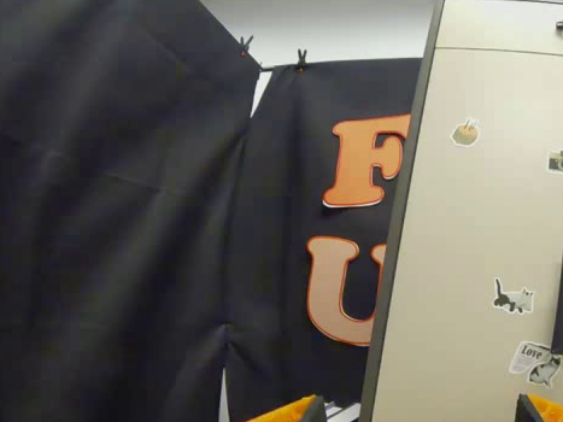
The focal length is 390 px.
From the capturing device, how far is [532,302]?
37.3cm

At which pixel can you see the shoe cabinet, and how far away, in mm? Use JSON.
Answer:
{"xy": [498, 30], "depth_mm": 490}

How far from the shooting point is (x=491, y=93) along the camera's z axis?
0.467 metres

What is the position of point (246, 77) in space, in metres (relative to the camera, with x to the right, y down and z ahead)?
(-0.151, -0.514, 1.284)

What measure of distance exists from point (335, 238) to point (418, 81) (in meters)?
0.624

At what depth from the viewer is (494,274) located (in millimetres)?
406

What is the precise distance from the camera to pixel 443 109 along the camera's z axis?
0.498 m

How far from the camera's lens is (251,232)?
118.4 centimetres

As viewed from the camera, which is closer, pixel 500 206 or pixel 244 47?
pixel 500 206

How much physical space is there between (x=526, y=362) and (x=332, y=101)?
1055mm

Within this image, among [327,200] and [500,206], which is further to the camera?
[327,200]

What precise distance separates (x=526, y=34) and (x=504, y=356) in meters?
0.555

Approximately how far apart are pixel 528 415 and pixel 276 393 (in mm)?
1182

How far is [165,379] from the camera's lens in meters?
0.944

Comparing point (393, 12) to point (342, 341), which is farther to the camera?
point (393, 12)

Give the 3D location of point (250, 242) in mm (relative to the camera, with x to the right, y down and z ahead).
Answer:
(-99, 108, 1180)

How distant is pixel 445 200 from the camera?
0.461 meters

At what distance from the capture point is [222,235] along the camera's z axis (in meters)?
1.175
